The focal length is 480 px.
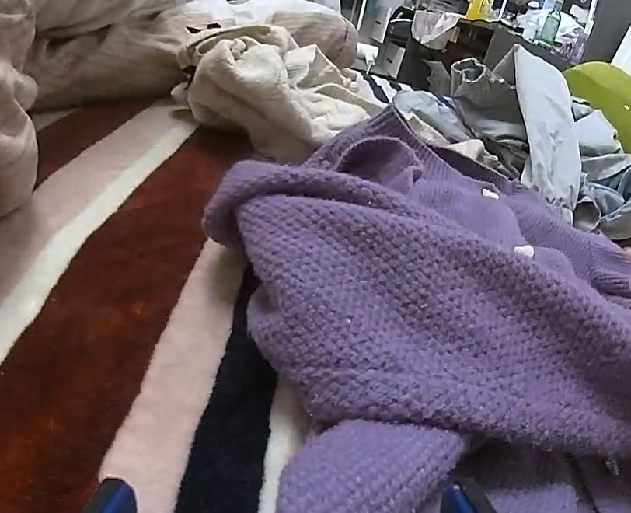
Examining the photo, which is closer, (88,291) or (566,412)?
(566,412)

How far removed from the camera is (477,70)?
0.71m

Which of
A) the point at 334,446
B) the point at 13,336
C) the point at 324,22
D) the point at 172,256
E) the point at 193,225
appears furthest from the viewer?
the point at 324,22

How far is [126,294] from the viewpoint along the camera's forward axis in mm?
252

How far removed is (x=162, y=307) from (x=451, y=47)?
1.87m

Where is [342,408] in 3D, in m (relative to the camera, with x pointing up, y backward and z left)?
(-0.056, -0.171, -0.010)

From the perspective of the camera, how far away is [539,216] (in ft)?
1.51

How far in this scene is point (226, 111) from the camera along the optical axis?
0.46 metres

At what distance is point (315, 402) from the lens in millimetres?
177

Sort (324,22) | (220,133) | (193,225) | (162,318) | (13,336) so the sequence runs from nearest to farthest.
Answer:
(13,336), (162,318), (193,225), (220,133), (324,22)

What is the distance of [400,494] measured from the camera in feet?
0.43

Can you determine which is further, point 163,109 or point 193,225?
point 163,109

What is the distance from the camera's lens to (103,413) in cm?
18.2

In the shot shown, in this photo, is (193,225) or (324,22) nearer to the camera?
(193,225)

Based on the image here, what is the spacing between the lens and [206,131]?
527mm

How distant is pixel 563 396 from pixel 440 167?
289mm

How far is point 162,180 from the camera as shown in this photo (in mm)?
391

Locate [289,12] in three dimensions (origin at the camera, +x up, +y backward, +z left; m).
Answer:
(0.462, -0.808, 0.041)

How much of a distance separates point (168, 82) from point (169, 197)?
0.953 ft

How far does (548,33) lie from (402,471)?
167.6 centimetres

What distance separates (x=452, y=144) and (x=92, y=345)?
58.9cm

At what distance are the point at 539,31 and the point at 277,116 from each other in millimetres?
1405

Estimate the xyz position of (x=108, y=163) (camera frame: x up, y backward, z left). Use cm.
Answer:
(9.1, -39.8, 18.3)
